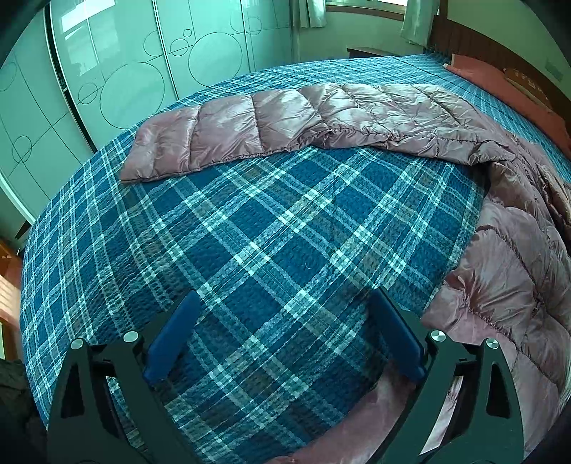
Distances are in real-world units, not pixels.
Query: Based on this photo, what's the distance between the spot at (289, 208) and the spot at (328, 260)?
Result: 47 mm
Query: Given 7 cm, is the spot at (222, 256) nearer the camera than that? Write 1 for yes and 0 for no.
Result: 0
